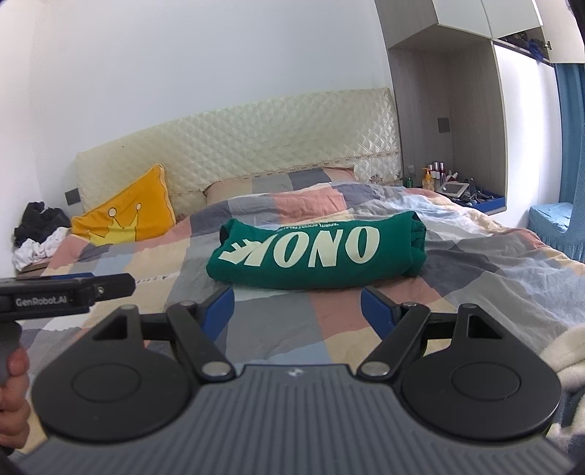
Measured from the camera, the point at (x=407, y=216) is 22.1 inches away.
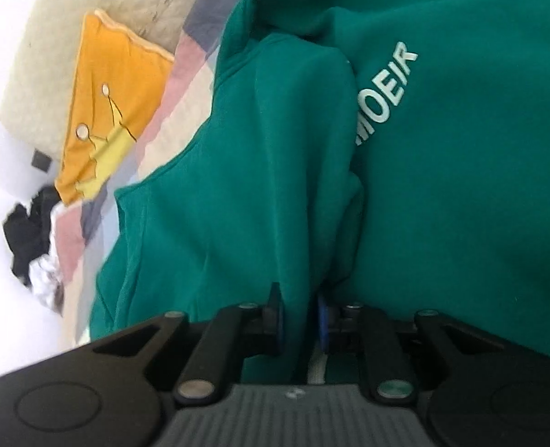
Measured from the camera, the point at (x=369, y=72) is 6.8 inches away.
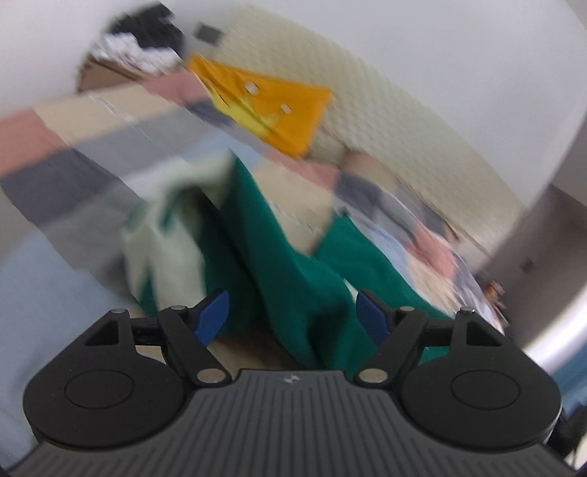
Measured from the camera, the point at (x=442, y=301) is 32.2 inches away.
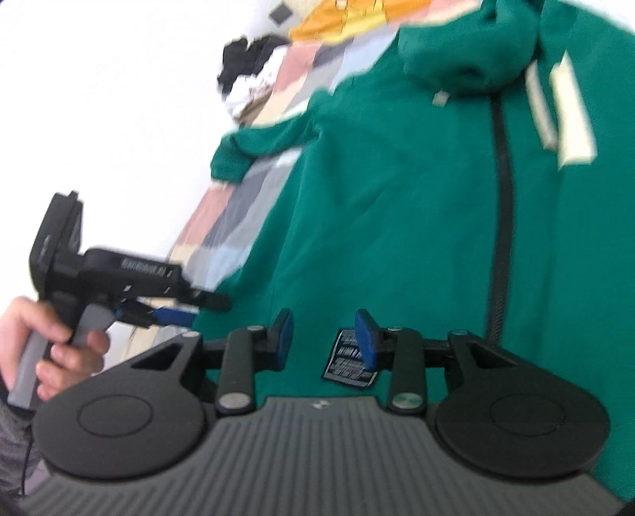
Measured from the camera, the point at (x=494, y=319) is 6.3 inches away.
